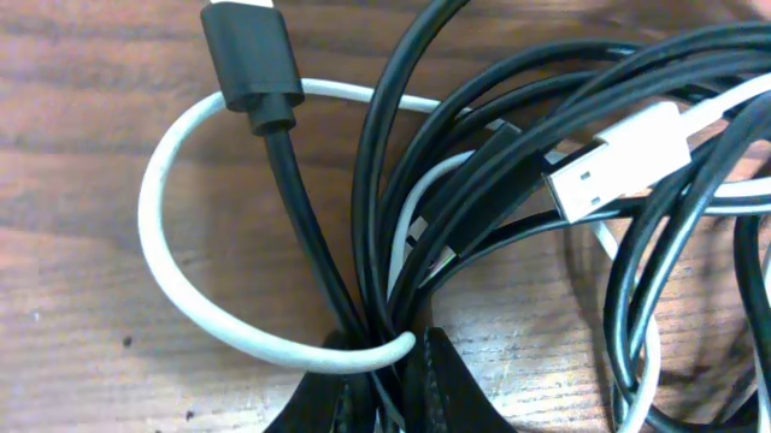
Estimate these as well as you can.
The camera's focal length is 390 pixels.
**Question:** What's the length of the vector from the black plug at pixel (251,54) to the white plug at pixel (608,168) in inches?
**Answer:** 2.5

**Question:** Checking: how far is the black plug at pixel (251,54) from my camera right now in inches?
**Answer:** 2.5

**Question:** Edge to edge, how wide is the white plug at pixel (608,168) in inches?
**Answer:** 0.5

